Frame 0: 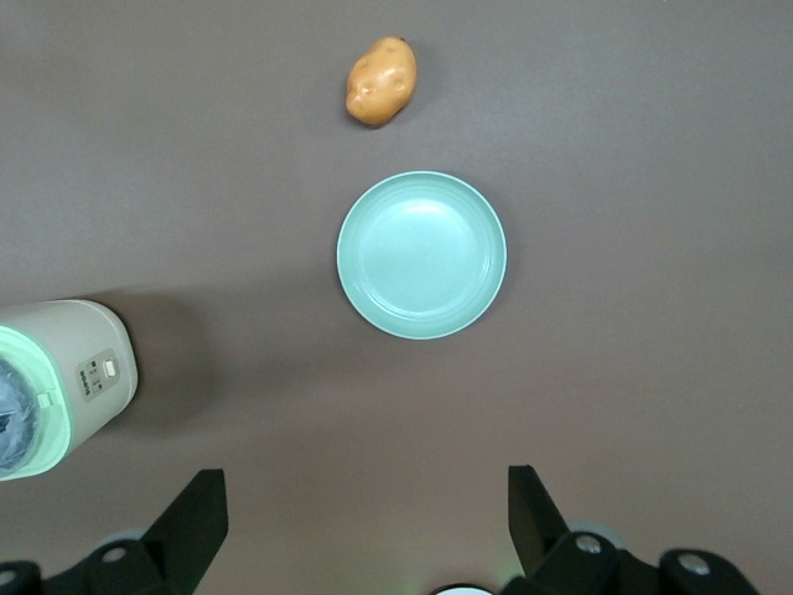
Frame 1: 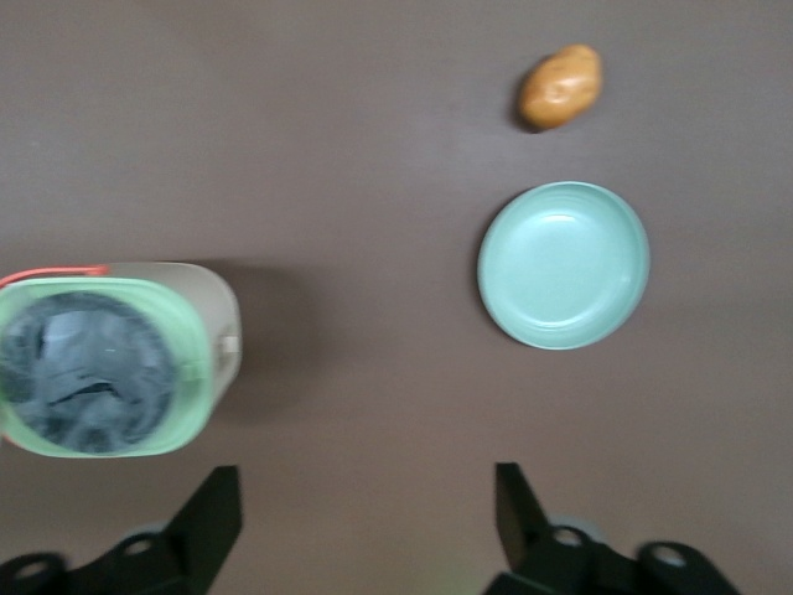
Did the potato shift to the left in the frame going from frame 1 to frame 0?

Yes

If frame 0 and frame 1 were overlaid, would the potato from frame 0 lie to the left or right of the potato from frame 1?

Left

